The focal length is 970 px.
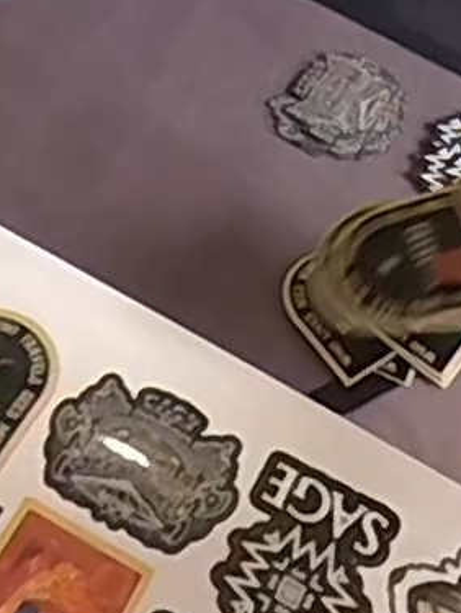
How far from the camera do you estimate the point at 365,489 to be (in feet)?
1.337

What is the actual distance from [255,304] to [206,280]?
2.7 centimetres

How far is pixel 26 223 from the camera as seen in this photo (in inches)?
19.01

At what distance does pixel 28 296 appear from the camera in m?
0.438

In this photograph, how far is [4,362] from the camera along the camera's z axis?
1.366ft

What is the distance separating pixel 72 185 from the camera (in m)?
0.503

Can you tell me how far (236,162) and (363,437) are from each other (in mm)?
182

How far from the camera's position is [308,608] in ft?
1.240

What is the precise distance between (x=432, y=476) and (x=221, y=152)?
8.42 inches

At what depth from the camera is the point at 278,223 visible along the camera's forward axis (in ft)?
1.681

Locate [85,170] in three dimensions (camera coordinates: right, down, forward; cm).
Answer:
(-7.7, -7.3, 51.1)

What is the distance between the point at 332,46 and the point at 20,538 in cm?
34.9

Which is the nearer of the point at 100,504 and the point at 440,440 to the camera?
the point at 100,504

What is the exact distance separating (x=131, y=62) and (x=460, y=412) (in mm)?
270

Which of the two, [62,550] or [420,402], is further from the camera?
[420,402]

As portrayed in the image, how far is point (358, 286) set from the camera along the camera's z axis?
44.5 cm

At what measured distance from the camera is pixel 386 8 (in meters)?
0.605

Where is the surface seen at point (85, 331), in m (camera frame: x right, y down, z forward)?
(-0.064, 0.010, 0.432)

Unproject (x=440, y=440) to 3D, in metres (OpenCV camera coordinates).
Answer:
(0.097, 0.060, 0.464)
